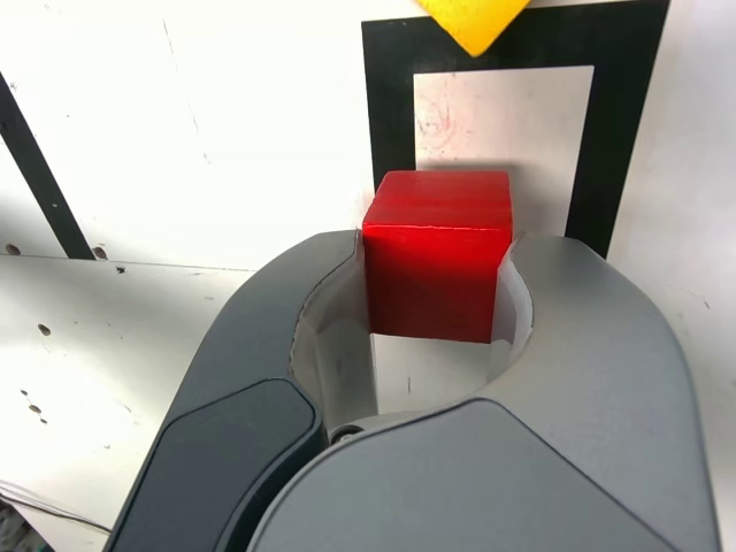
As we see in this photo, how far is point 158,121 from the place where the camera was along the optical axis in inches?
7.81

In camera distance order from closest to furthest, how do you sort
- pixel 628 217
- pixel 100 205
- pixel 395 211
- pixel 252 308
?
pixel 252 308
pixel 395 211
pixel 628 217
pixel 100 205

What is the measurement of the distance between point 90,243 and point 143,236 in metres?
0.038

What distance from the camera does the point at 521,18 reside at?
147mm

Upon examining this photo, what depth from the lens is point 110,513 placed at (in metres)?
0.469

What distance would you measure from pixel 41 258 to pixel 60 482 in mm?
314

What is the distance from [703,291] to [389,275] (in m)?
0.148

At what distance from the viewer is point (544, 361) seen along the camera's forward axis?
69 mm

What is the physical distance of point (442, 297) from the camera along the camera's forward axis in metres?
0.122

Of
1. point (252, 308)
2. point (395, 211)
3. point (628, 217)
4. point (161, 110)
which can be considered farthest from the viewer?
point (161, 110)

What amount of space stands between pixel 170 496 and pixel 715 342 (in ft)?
0.746

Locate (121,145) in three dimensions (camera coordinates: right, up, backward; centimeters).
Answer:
(-11.5, 6.2, -21.0)

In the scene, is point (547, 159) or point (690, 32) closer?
point (690, 32)

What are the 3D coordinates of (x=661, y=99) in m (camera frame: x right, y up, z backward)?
(0.101, 0.060, -0.151)

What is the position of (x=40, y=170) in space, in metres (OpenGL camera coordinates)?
(-0.167, 0.055, -0.230)

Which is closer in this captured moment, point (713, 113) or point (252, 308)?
point (252, 308)

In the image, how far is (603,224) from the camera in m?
0.179

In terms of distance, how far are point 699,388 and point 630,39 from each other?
16.4 cm

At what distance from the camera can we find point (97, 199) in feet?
0.761

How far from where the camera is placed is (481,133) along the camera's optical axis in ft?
0.559

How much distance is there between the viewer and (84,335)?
0.993 feet

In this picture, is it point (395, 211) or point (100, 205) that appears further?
point (100, 205)

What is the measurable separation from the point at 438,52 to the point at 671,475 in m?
0.148
